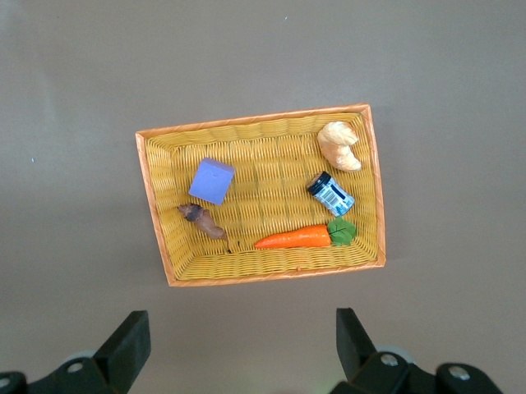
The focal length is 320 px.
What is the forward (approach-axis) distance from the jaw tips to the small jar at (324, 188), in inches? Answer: 15.5 inches
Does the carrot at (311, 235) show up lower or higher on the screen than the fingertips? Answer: Higher
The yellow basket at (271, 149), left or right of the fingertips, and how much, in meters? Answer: 0.027 meters to the right
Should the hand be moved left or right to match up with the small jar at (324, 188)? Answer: Right
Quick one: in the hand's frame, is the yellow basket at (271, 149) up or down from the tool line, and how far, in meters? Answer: 0.099 meters up
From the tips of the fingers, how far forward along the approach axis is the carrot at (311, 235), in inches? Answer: 16.3 inches
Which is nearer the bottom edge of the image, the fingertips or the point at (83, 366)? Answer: The point at (83, 366)
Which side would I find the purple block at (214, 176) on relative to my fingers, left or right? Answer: Left
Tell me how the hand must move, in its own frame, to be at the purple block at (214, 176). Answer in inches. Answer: 2.7 inches to the left, 2.1 inches up, 15.0 inches forward
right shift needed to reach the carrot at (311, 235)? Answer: Yes
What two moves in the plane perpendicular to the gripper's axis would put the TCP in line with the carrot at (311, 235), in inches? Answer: 3.9 inches to the right, 2.3 inches down
